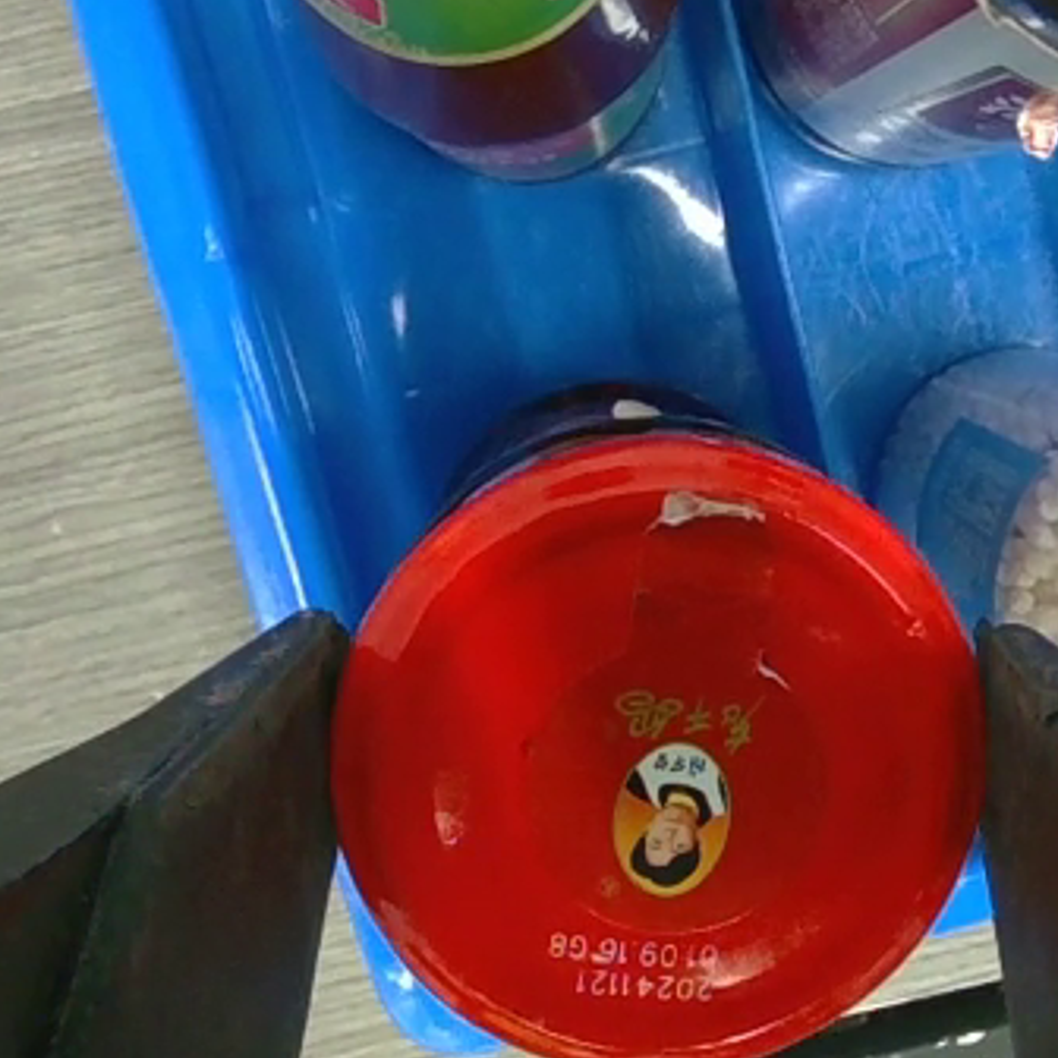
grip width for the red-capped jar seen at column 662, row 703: 6.4 centimetres
